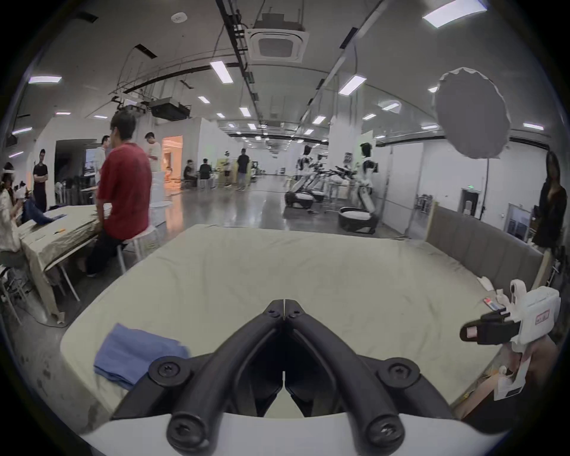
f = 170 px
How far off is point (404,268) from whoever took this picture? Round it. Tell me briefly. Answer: I'd estimate 30 in.
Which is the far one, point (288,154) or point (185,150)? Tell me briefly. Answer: The farther one is point (288,154).
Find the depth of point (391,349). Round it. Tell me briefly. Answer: That's 13 in.
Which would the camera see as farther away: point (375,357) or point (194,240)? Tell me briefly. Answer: Point (194,240) is further away.
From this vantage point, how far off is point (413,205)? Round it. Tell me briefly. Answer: About 95 in from the camera.
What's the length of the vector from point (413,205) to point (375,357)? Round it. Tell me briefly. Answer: Approximately 120 in.
